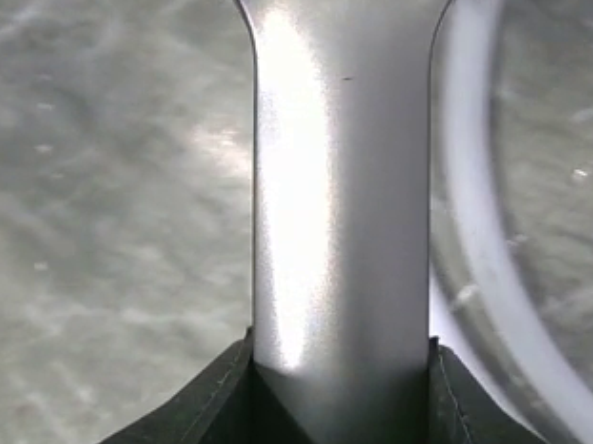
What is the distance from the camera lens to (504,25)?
236mm

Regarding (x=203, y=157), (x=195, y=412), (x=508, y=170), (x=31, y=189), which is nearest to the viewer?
(x=195, y=412)

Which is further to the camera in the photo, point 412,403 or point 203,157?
point 203,157

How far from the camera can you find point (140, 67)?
0.900 ft

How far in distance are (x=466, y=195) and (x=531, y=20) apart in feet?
0.19

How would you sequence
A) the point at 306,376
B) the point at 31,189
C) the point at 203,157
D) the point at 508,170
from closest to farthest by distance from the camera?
the point at 306,376 → the point at 508,170 → the point at 203,157 → the point at 31,189

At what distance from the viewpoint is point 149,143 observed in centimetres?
27.6

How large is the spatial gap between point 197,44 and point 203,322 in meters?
0.10

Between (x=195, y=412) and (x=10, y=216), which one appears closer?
(x=195, y=412)

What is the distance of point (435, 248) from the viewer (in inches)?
9.83

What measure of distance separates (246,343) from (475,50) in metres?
0.14

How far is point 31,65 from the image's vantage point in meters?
0.29

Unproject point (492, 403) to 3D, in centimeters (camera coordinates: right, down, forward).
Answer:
(2.8, 2.6, 10.5)

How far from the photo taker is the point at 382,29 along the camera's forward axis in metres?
0.12

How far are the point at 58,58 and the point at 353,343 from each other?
202 millimetres

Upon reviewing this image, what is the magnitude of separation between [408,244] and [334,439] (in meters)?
0.04

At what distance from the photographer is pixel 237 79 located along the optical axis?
26.4 centimetres

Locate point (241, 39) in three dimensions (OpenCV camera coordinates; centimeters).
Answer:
(-1.8, -6.2, 26.2)

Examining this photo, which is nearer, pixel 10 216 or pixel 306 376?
pixel 306 376

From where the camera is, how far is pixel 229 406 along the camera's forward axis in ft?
0.37

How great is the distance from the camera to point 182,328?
0.918ft

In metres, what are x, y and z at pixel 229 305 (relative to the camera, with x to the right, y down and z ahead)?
(-0.024, 0.031, 0.273)

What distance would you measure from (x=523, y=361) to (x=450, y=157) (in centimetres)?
7.1
